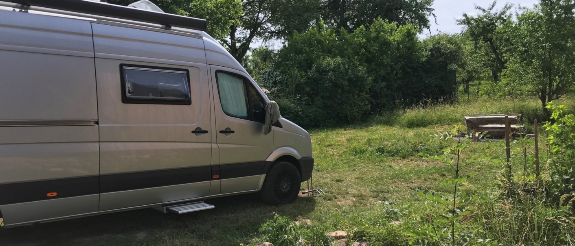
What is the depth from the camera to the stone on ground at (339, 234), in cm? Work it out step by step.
Edges: (327, 234), (348, 234)
Real size across the view ~ 22.7 cm
Size in the image = 348 - 327 = 21 px
Focal length ~ 380 px
Depth = focal length * real size / size in the image = 380 * 22.7 / 21 = 410.8 cm
